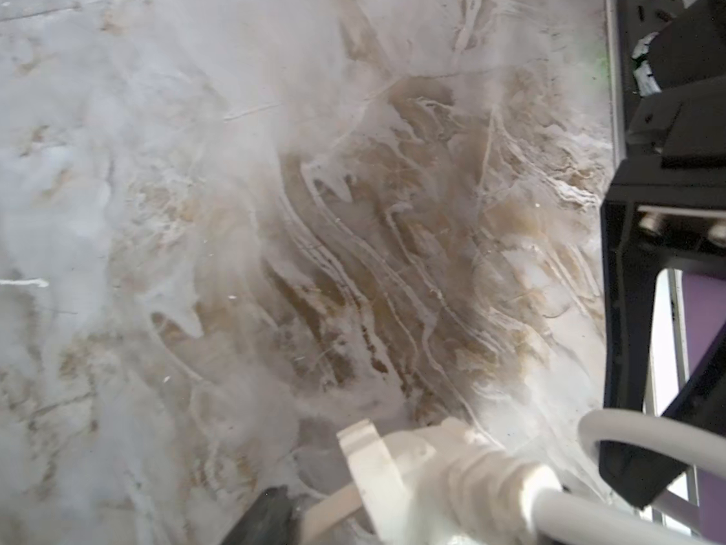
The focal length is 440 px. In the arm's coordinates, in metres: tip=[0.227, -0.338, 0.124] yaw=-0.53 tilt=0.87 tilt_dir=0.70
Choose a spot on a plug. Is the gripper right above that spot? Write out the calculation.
Plug: at (408, 482)
Spot straight below the gripper: (416, 508)
Error right in the image ≈ -0.002 m
Error up in the image ≈ 0.005 m
Image right, in the arm's axes = (cos(yaw), sin(yaw)) = (cos(-0.53), sin(-0.53)) = (0.863, -0.506)
Image up, in the arm's axes = (-sin(yaw), cos(yaw)) = (0.506, 0.863)
Move = error right × image right + error up × image up = -0.002 × (0.863, -0.506) + 0.005 × (0.506, 0.863) = (0.001, 0.005) m
Target = tip + move = (0.227, -0.338) + (0.001, 0.005) = (0.228, -0.333) m
Distance to move = √(0.001² + 0.005²) = 0.005 m
Lined up (within 0.02 m)? 0.005 < 0.02, so yes
